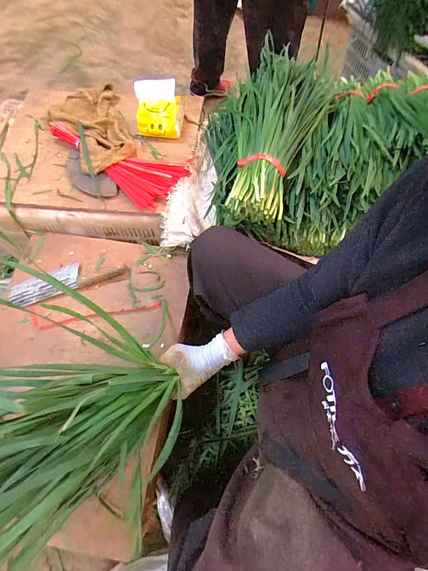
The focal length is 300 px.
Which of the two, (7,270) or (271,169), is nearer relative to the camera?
(271,169)

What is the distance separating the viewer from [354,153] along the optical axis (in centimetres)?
57.7

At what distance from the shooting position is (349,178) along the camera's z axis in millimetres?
567

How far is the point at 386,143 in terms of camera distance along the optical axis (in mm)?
590

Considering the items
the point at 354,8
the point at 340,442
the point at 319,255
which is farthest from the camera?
the point at 354,8

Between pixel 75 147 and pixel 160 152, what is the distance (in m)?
0.217

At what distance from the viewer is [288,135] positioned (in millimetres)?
621

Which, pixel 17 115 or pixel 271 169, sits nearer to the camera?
pixel 271 169

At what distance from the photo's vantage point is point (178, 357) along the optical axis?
1.763ft

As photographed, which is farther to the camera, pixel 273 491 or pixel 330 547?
pixel 273 491

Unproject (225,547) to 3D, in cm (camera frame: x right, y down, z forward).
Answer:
(1.6, 37.1, 42.9)

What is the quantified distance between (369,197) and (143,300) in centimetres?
50.8

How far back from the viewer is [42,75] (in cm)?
140.0

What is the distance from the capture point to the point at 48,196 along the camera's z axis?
739 millimetres

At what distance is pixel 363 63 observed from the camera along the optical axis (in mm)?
1070

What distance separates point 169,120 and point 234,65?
1050 millimetres

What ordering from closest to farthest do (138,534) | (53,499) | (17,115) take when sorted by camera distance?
(53,499) → (138,534) → (17,115)

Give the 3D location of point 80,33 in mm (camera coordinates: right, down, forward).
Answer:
(-686, -1298, 1563)

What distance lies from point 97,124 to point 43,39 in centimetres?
112.2

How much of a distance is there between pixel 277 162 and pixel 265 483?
56.6cm

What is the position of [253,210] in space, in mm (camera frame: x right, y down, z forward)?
(74, -140, 568)

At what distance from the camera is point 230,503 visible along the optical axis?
0.486 metres

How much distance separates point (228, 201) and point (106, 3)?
5.447 feet
